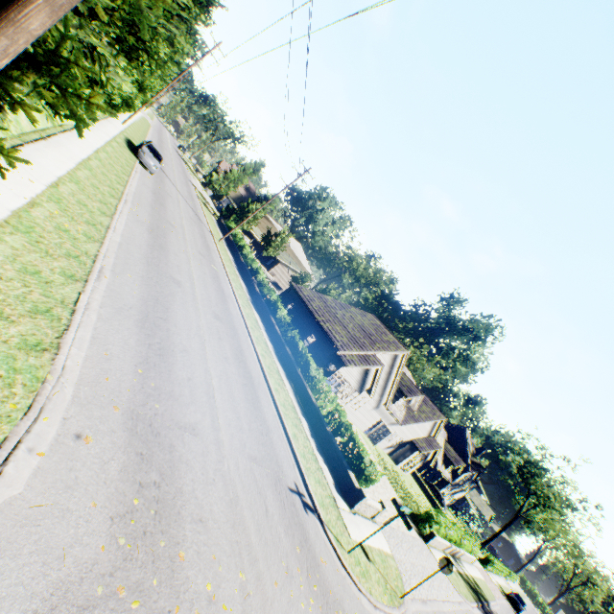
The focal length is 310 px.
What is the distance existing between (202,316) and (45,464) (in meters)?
9.46

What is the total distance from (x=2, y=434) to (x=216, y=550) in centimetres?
408

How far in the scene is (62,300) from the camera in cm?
652

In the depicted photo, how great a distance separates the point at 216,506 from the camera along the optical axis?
652cm

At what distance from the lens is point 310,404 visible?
17.1 m

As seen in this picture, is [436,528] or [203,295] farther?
[436,528]

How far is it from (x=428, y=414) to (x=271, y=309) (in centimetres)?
2212

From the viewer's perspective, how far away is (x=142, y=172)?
74.7 ft

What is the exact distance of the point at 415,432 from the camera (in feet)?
114

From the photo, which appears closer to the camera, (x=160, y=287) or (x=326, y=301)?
(x=160, y=287)

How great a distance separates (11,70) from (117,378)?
525 cm

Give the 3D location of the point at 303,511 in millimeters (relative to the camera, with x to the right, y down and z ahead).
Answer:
(-105, 6401, 9594)

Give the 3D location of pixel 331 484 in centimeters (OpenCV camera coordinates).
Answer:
(104, 751, 1303)

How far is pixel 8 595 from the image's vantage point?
3.14m

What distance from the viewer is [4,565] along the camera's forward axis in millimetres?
3262

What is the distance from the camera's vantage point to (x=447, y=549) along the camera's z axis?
25.2m

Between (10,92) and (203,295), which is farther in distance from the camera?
(203,295)

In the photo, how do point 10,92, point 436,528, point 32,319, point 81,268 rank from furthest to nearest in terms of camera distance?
1. point 436,528
2. point 81,268
3. point 32,319
4. point 10,92

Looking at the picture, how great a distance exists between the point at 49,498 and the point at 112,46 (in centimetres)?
1075

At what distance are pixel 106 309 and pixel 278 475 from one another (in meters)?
7.07

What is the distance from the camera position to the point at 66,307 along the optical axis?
649 cm

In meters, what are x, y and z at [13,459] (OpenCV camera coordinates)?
(-3.79, 1.97, 3.97)

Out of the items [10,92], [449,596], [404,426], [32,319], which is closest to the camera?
[10,92]
